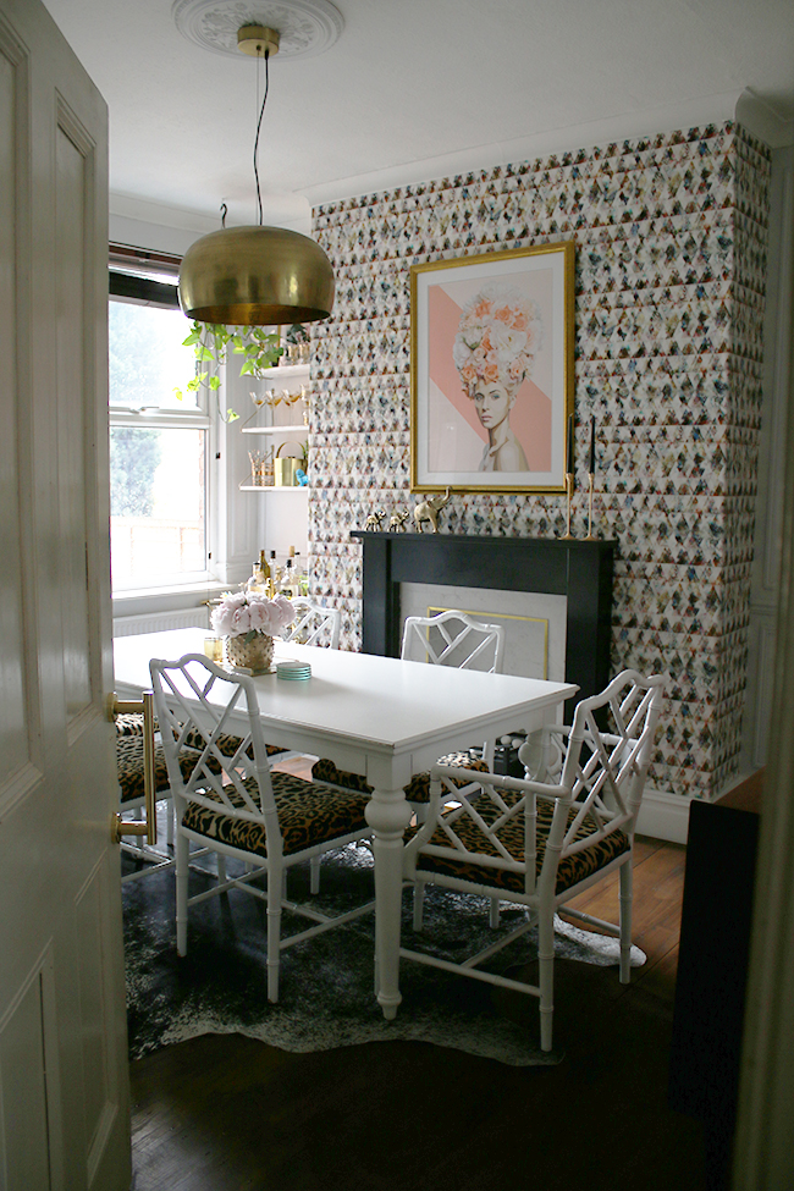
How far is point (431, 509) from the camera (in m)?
4.523
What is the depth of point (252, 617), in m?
3.182
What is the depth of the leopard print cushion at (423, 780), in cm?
317.8
